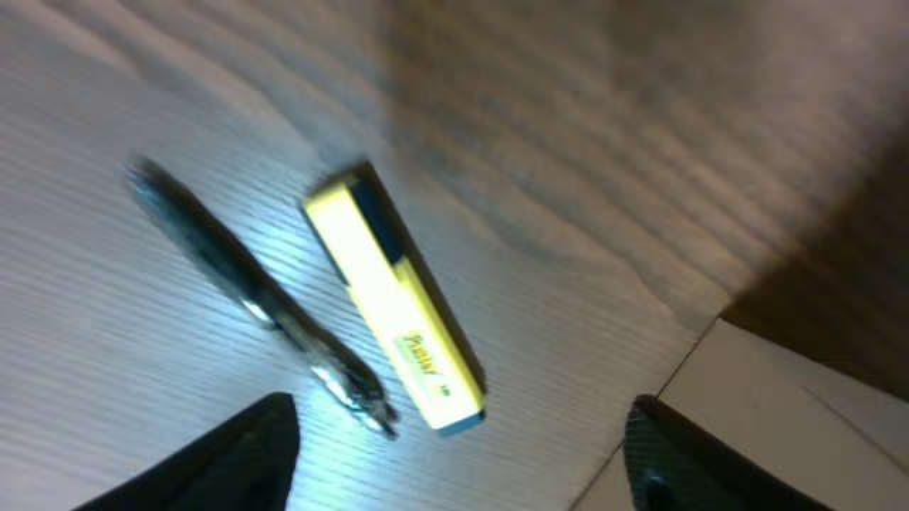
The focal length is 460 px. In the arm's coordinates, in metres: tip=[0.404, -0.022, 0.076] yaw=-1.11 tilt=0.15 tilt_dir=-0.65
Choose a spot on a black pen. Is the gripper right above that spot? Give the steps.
Black pen: pixel (188, 222)
Spot straight below the gripper: (425, 255)
Gap right in the image ~ -0.081 m
Gap up in the image ~ 0.018 m
Image right, in the arm's axes = (cos(yaw), sin(yaw)) = (cos(-1.11), sin(-1.11)) = (0.445, -0.896)
Image up, in the arm's axes = (-sin(yaw), cos(yaw)) = (0.896, 0.445)
Move = gap right * image right + gap up * image up = -0.081 * (0.445, -0.896) + 0.018 * (0.896, 0.445) = (-0.020, 0.081) m
New position = tip + move = (0.404, -0.022) + (-0.020, 0.081) = (0.384, 0.059) m
Length of the move = sqrt((-0.020)**2 + 0.081**2) = 0.083 m
Lined up (within 0.02 m)? 0.083 >= 0.02, so no
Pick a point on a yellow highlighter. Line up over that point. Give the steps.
Yellow highlighter: pixel (361, 234)
Spot straight below the gripper: (425, 255)
Gap right in the image ~ -0.022 m
Gap up in the image ~ 0.014 m
Image right, in the arm's axes = (cos(yaw), sin(yaw)) = (cos(-1.11), sin(-1.11)) = (0.445, -0.896)
Image up, in the arm's axes = (-sin(yaw), cos(yaw)) = (0.896, 0.445)
Move = gap right * image right + gap up * image up = -0.022 * (0.445, -0.896) + 0.014 * (0.896, 0.445) = (0.003, 0.026) m
New position = tip + move = (0.404, -0.022) + (0.003, 0.026) = (0.407, 0.004) m
Length of the move = sqrt(0.003**2 + 0.026**2) = 0.026 m
Lined up to begin with (within 0.02 m)? 0.026 >= 0.02, so no
